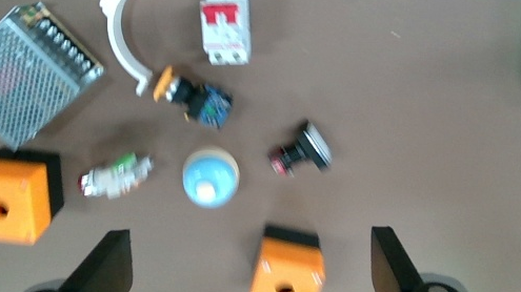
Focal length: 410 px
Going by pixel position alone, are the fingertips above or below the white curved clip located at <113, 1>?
below
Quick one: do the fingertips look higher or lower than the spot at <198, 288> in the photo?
higher
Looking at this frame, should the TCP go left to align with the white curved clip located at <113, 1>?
yep
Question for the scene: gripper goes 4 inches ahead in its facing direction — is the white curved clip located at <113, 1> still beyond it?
yep
